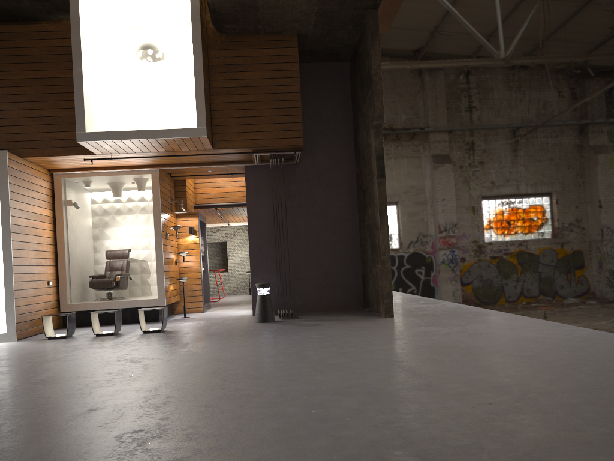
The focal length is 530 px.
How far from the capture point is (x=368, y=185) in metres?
9.64

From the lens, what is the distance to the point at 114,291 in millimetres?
11999

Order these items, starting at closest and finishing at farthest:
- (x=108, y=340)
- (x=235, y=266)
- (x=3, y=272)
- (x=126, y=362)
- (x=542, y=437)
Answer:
(x=542, y=437) → (x=126, y=362) → (x=108, y=340) → (x=3, y=272) → (x=235, y=266)

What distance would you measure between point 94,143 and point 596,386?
25.1 feet

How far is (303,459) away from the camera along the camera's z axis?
8.56 feet

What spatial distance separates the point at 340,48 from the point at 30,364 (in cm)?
767

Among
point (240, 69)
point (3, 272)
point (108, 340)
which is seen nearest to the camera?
point (108, 340)

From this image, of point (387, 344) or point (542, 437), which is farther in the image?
point (387, 344)

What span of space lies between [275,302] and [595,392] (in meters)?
7.65

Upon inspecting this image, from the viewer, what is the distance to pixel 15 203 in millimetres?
8789

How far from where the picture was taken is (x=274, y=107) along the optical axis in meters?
9.38

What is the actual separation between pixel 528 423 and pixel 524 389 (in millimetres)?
780

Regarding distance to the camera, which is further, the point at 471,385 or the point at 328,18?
the point at 328,18

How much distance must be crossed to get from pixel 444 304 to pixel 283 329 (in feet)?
13.9

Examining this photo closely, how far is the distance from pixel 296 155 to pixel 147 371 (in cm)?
571

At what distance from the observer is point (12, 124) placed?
9070 millimetres

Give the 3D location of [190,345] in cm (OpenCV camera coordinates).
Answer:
(-151, 115, 690)

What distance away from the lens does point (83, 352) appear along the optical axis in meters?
6.80

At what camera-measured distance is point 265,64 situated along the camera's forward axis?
30.8ft

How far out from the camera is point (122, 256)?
11.6m

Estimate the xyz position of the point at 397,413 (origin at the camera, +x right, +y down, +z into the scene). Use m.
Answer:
(0.57, 0.97, 3.30)

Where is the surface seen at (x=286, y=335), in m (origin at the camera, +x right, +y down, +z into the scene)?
(-0.28, 1.08, 7.29)

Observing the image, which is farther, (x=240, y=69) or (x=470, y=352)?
(x=240, y=69)
